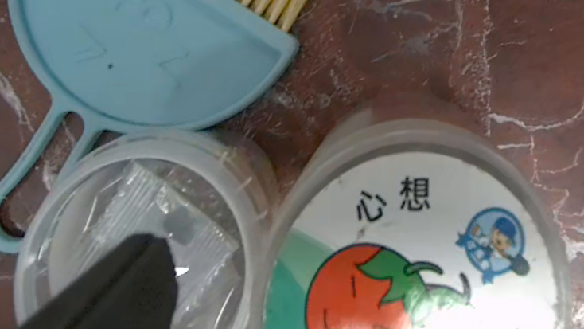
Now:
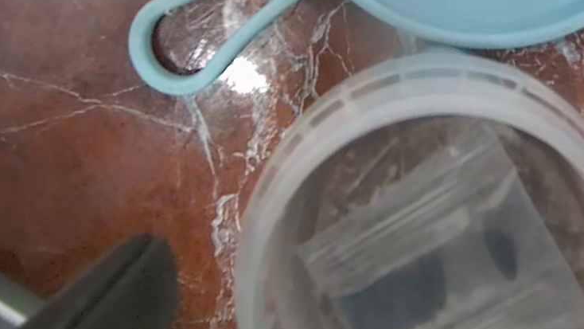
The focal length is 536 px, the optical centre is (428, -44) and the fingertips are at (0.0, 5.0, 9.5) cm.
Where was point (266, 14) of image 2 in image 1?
[69, 168]
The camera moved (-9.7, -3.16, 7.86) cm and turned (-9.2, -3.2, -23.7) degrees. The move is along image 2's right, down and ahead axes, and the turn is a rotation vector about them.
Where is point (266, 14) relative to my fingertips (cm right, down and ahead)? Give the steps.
In image 1: (69, 168)
Lens distortion: small
With the camera's turn undone = (69, 168) rotated by (9.2, 3.2, 23.7) degrees = (85, -73)
Shift in x = 85 - 266 = -181 px
Pixels from centre = 85 - 428 = -343 px
Depth = (focal length * move right - pixels from centre * move ahead) / shift = (536 * (-9.7) - (-343) * 7.86) / (-181) = (-5199.2 - (-2695.98)) / (-181) = -2503.22 / (-181) = 13.8 cm
Right of the camera = (x - centre x) * depth / focal length = (266 - 428) * 13.8 / 536 = -4.2 cm
Down from the camera = (y - centre y) * depth / focal length = (14 - (-44)) * 13.8 / 536 = 1.5 cm
Offset = (right, down, depth) - fingertips = (-4.2, 1.5, 13.8) - (0.0, 5.0, 9.5) = (-4.2, -3.5, 4.3) cm
Would closing now pinch that exact spot? no
